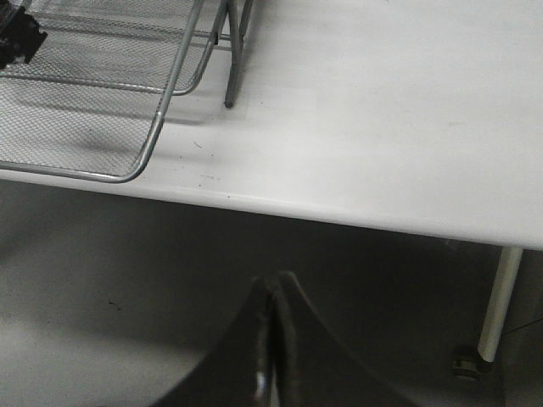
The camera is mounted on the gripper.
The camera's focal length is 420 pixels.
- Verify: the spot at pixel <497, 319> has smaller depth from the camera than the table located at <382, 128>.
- No
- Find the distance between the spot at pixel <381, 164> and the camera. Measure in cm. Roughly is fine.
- About 42 centimetres
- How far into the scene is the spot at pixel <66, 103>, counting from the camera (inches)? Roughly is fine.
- About 18 inches
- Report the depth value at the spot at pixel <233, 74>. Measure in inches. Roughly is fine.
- About 19 inches
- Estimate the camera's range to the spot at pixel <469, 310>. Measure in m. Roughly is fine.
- About 1.04 metres
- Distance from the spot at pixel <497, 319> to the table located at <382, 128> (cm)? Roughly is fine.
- About 60 centimetres
